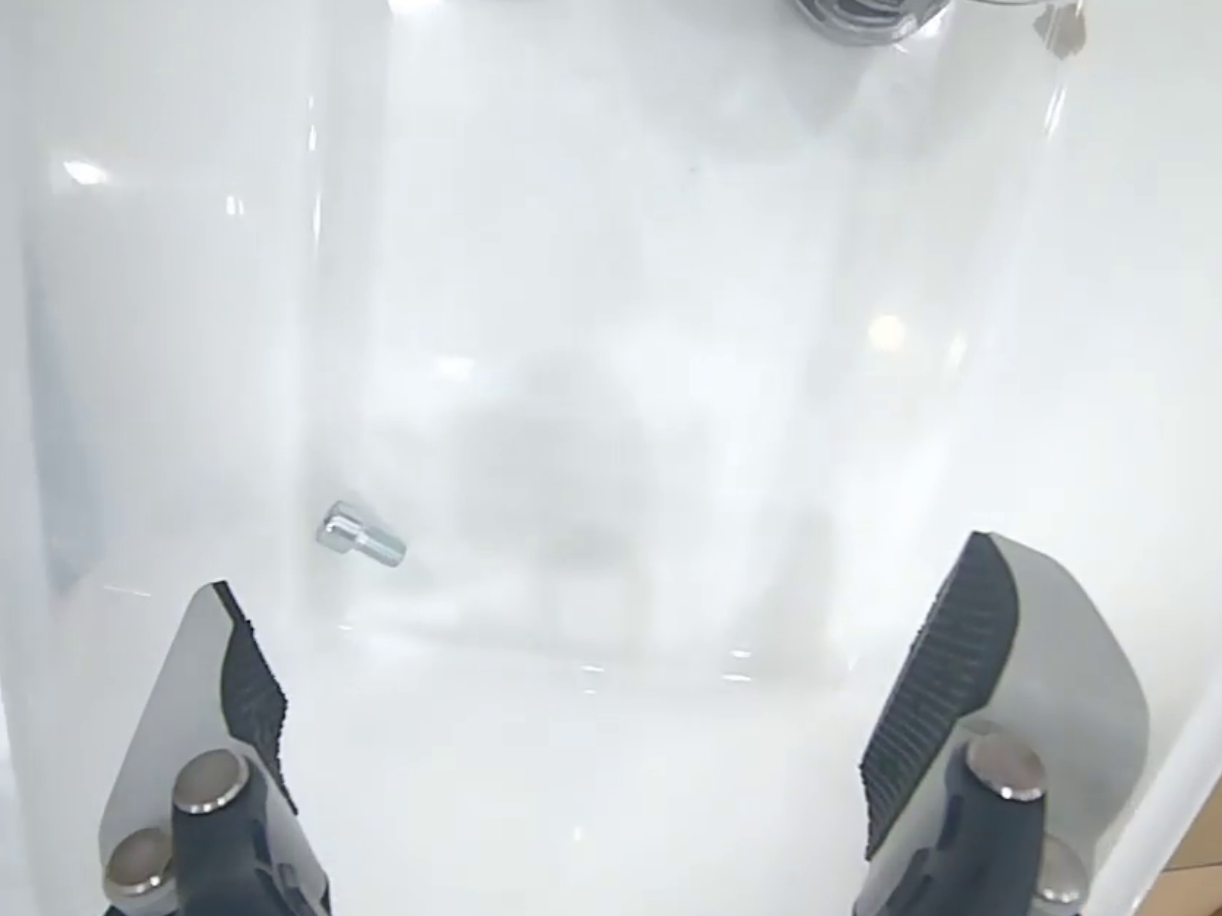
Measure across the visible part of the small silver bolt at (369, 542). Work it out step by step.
Physical size ≈ 2.4 cm
Endpoints: (323, 516), (402, 561)
Apparent size = √((402 − 323)² + (561 − 516)²) = 91 px
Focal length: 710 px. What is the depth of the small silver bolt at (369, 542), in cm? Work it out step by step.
Depth = focal length × physical size ÷ apparent size = 710 × 2.4 ÷ 91 = 18.7 cm
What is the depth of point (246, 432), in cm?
17.7
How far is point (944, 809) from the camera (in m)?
0.07
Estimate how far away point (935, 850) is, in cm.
7.2
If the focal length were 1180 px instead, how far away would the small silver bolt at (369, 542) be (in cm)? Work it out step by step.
Depth = focal length × physical size ÷ apparent size = 1180 × 2.4 ÷ 91 = 31.1 cm
